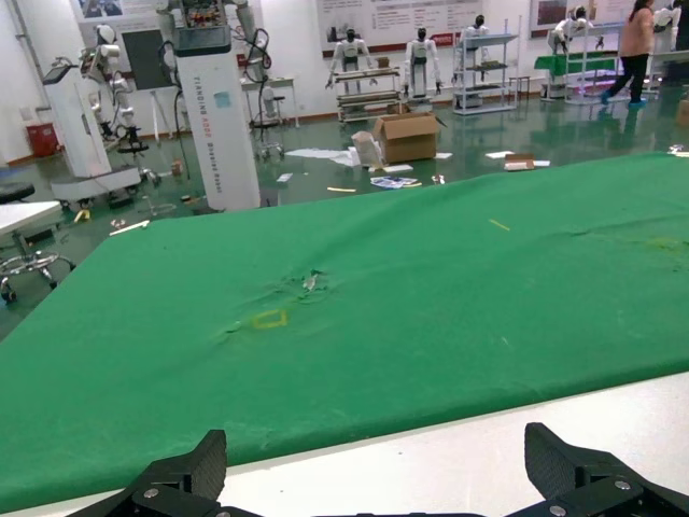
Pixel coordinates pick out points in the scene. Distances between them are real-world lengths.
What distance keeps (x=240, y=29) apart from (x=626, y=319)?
2329 millimetres

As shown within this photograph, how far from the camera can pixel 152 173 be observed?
3.904 metres

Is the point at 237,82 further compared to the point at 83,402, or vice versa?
the point at 237,82

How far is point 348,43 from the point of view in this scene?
577.8cm

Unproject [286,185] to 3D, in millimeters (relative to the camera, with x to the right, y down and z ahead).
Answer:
(-467, -595, 3575)

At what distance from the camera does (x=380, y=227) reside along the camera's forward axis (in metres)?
0.664

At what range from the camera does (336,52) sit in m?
5.844

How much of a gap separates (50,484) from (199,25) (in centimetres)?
214.4

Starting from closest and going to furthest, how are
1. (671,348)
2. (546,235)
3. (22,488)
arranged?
(22,488) → (671,348) → (546,235)

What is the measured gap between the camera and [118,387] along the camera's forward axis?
1.219 ft

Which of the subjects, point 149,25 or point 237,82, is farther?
point 149,25

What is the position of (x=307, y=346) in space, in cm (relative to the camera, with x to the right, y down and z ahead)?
(-3.3, 8.6, 40.3)

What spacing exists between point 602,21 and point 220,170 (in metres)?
5.943

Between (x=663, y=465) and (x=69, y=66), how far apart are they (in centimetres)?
381.1

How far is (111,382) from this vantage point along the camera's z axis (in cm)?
37.9

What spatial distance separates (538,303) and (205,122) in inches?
78.02

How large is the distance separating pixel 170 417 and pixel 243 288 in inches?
8.17

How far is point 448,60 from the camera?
5998 mm

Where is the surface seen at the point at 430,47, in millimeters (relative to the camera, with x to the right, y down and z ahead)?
(1201, -2846, 5738)

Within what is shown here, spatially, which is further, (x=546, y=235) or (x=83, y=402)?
(x=546, y=235)

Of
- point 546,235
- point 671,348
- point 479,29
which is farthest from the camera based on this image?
point 479,29

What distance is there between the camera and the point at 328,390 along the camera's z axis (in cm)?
34.7

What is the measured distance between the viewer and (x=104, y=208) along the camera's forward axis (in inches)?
131.20
